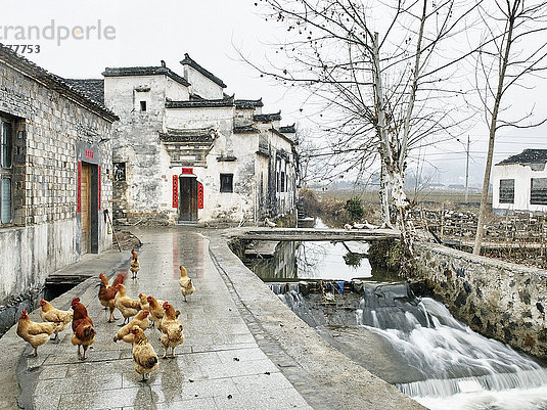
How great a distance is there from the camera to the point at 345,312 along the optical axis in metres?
9.81

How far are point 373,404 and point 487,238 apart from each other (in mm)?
15459

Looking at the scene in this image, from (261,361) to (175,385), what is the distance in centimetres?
91

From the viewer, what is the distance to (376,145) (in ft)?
41.7

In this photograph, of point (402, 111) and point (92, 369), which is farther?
point (402, 111)

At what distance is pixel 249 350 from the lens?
4.73 m

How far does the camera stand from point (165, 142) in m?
19.2

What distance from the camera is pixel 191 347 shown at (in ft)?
15.8

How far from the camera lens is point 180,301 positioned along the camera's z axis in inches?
264

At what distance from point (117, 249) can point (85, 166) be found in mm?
2483

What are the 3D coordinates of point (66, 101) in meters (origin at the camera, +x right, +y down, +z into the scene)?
(-4.25, -2.13, 9.38)

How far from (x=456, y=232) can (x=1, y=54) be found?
57.6ft

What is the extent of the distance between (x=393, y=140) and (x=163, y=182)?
10.4 m

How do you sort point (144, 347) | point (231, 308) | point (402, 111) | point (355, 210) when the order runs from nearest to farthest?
point (144, 347) < point (231, 308) < point (402, 111) < point (355, 210)

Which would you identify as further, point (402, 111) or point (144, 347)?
point (402, 111)

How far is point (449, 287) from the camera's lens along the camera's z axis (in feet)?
33.5

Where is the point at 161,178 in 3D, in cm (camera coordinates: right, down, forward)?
(-483, -114, 1956)

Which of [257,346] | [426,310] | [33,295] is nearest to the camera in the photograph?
[257,346]

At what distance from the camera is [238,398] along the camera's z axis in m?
3.62

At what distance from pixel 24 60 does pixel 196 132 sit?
12.1 meters

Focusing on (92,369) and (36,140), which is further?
(36,140)

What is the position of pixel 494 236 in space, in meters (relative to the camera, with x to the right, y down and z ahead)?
(8.14, 1.17, 16.84)

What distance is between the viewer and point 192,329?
538cm
